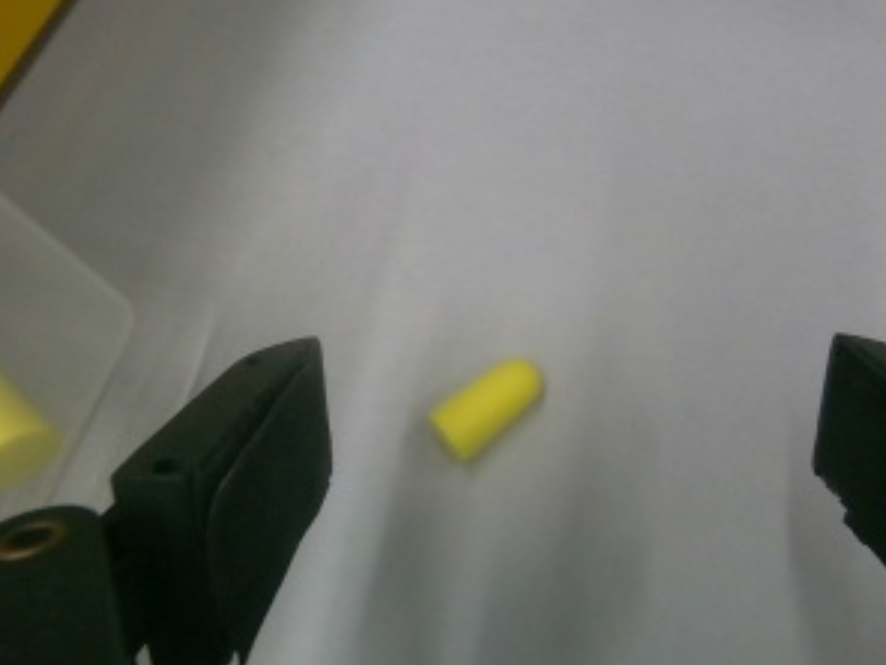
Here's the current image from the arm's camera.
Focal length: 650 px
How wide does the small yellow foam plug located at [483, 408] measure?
~1.2 centimeters
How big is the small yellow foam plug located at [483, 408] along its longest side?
~2.4 centimeters
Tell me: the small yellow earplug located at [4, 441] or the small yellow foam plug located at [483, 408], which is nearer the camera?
the small yellow earplug
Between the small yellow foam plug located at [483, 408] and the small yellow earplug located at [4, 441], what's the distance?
~8.0 centimeters
